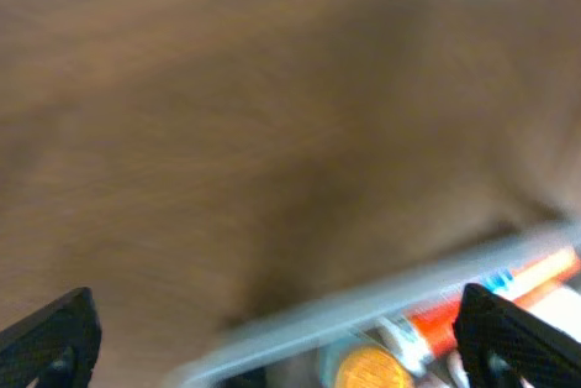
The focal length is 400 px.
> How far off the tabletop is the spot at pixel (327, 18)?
0 mm
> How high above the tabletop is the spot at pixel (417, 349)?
32 mm
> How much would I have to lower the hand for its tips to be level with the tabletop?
190 mm
